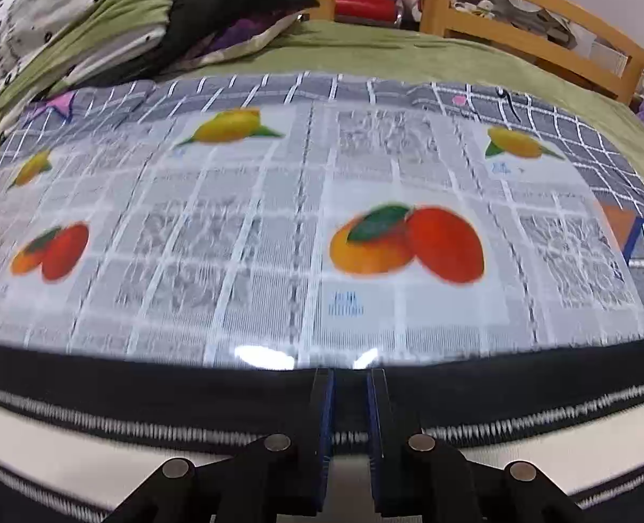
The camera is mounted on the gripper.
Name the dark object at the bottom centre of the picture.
A two-fingered gripper
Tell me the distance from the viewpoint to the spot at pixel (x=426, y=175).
20.9 centimetres.
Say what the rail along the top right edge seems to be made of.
Wood
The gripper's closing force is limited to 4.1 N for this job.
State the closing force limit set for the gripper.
4.1 N
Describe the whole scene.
A black gripper points towards a shiny sheet printed with fruit and a grid pattern, laid over a green bed cover. A black and white striped cloth lies in front of it, and bunched-up bedding is at the upper left. A wooden rail stands at the back right with some clutter behind it.
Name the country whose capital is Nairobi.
Kenya
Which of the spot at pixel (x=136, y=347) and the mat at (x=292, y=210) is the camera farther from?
The mat at (x=292, y=210).
